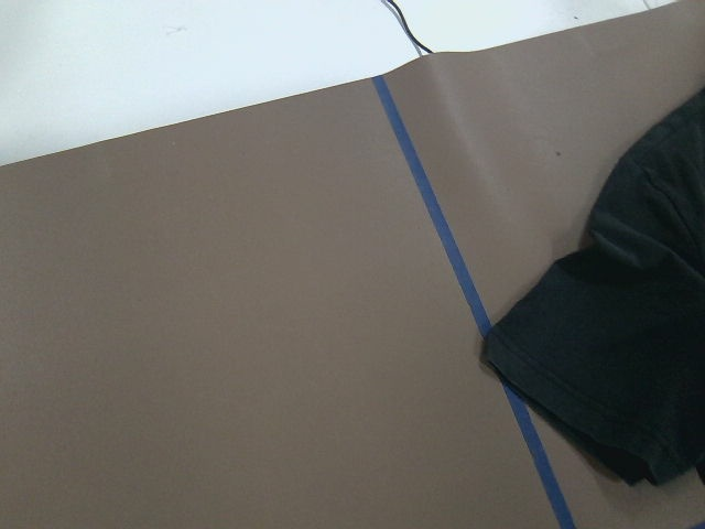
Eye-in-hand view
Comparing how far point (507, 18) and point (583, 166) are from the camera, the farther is point (507, 18).
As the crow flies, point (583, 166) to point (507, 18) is 275 millimeters.
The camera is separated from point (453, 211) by 407 millimeters.
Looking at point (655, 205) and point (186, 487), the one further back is point (655, 205).
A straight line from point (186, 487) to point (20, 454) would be 111 millimeters long.
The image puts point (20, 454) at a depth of 331 millimeters.
